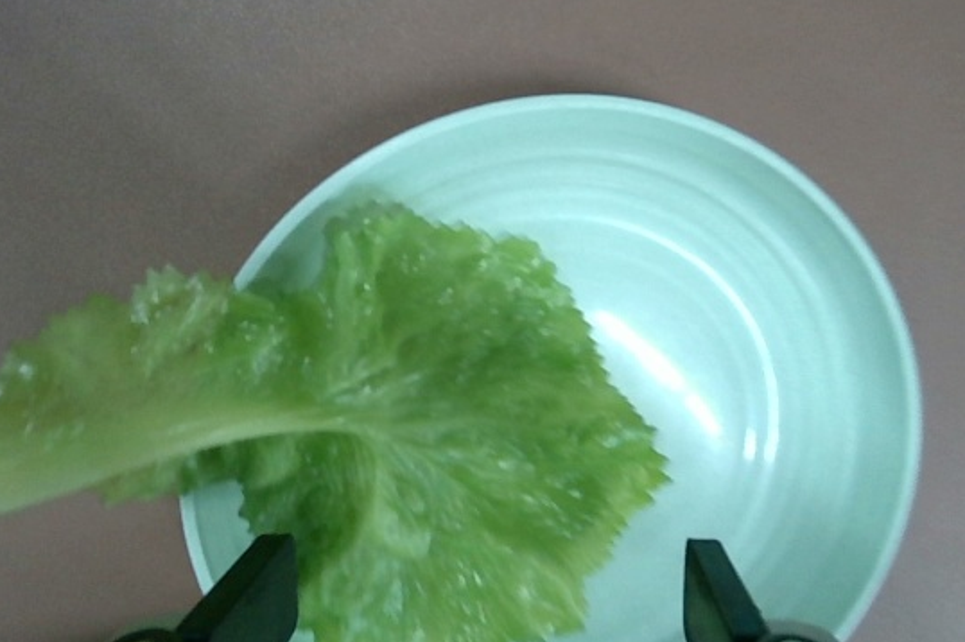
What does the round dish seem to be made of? It seems to be made of smooth, glossy plastic.
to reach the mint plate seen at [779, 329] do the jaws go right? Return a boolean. True
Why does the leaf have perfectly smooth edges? It doesn't; its edges are jagged and frilly.
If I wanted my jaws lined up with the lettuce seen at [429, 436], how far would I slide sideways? Looks like 1.7 cm left.
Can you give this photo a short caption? Leafy greens over a plate
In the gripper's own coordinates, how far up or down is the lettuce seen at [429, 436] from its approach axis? Approximately 2.9 cm up.
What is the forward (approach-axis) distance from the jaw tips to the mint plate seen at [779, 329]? The mint plate seen at [779, 329]: 4.5 cm.
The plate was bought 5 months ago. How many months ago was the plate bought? 5 months ago
